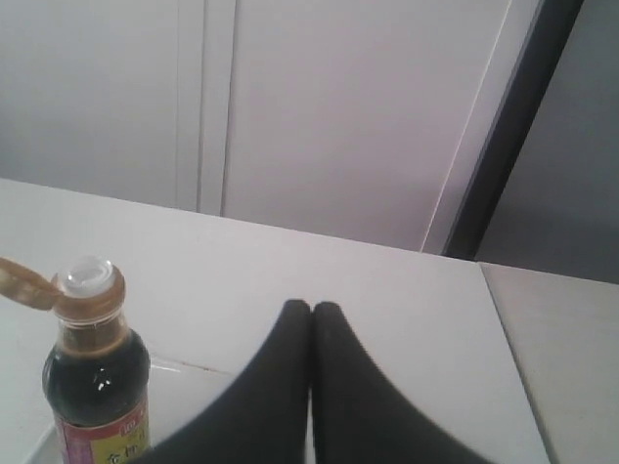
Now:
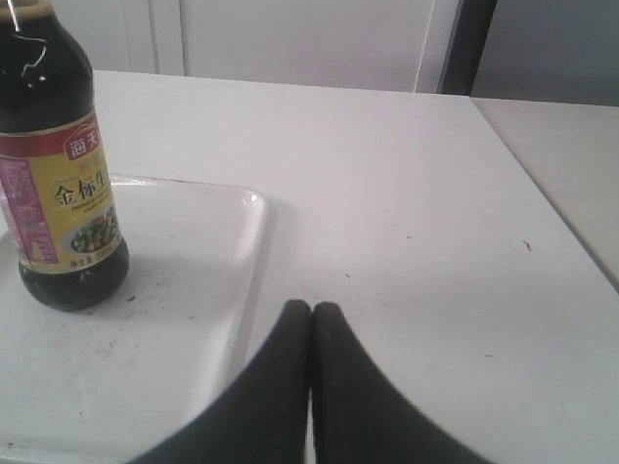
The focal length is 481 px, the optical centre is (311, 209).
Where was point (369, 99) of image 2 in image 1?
[382, 257]
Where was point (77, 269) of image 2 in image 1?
out of view
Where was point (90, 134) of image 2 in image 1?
[140, 411]
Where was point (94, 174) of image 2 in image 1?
[138, 436]
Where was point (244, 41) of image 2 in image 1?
[277, 151]
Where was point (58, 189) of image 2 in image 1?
[109, 456]
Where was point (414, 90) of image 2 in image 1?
[431, 209]
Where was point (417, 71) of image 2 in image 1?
[434, 193]
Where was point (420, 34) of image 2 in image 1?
[440, 163]
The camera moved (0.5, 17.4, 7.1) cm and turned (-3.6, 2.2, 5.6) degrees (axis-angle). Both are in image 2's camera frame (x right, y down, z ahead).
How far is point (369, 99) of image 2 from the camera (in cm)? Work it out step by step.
In image 1: (382, 257)
Lens distortion: small
Without the rotation = (382, 257) rotated by (3.6, -2.2, -5.6) degrees = (366, 220)
Shift in y = 220 − 99 = 121 px
Pixels from centre = 220 − 209 = 11 px
Depth = (focal length × move down − pixels from centre × move ahead) ÷ shift = (481 × 17.4 − 11 × 7.1) ÷ 121 = (8369.4 − 78.1) ÷ 121 = 8291.3 ÷ 121 = 68.5 cm
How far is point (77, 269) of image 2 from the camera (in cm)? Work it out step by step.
In image 1: out of view, so can't triangulate
Estimated depth ≈ 30.4 cm
